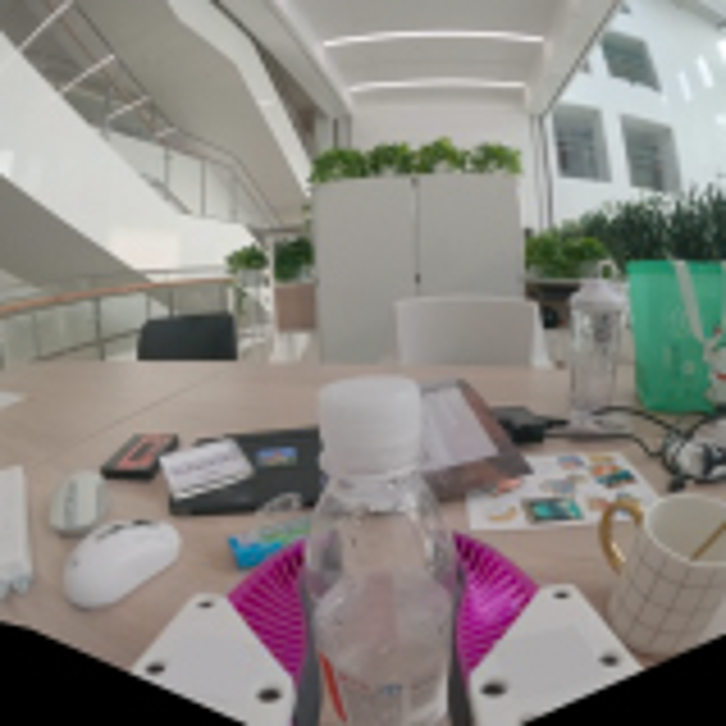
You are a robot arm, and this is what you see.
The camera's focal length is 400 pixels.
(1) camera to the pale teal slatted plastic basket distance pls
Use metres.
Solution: no pale teal slatted plastic basket in view
(2) Point to the pale mug, then give the depth in metres.
Solution: (682, 568), 0.128 m
(3) Less than 0.22 m from the camera: is that where the spot at (710, 436) is? True or false?
Solution: false
(4) Do you have the white computer mouse in sight? True or false?
Solution: true
